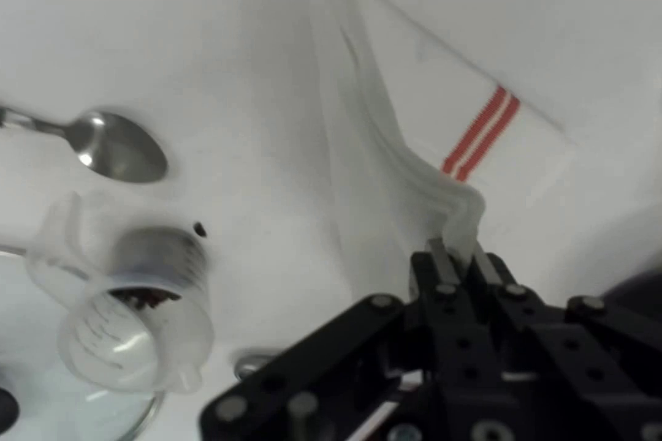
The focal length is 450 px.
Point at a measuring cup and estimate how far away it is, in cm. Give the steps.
Position in the image: (136, 332)
Edges: (92, 382), (144, 225)
Apparent size = sqrt((144 - 92)^2 + (382 - 225)^2) = 165 px
Physical size: about 10.7 cm
Depth = focal length * physical size / apparent size = 450 * 10.7 / 165 = 29.2 cm
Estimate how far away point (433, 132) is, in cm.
33.9
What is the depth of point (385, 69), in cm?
30.6
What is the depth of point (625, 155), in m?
0.402
